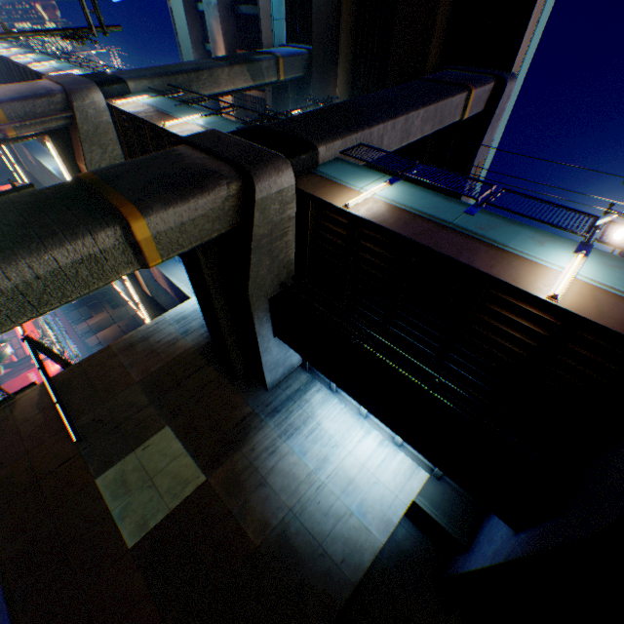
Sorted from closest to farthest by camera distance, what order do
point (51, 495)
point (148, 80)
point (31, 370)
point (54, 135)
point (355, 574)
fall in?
point (355, 574) < point (51, 495) < point (54, 135) < point (148, 80) < point (31, 370)

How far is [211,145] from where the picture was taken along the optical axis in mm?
9336

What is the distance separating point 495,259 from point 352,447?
9175mm

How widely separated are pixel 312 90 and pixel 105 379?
2471cm

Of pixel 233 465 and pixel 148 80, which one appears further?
pixel 148 80

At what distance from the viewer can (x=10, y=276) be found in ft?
19.3

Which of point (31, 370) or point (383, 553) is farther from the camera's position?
point (31, 370)

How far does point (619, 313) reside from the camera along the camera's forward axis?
5.70 m

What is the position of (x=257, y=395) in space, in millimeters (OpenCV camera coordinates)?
(-2481, 3822, 14305)

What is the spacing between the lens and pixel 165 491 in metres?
11.6

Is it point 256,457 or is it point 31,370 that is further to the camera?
point 31,370

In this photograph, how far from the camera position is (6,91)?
14578mm

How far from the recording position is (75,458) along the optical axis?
12.4 metres

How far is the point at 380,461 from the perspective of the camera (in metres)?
12.3

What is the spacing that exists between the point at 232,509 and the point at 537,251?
1231 cm

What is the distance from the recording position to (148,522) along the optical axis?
10938mm

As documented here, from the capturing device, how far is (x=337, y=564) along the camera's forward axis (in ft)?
33.2

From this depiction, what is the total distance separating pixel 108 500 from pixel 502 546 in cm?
1284

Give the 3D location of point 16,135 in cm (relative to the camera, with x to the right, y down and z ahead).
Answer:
(-1380, -825, 1455)

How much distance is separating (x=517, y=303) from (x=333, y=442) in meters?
9.00

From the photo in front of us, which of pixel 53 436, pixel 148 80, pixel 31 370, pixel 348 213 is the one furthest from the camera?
pixel 31 370

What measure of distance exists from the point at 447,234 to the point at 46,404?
17587 millimetres

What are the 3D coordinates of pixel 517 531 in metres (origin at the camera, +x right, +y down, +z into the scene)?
(5.23, 5.60, 7.95)
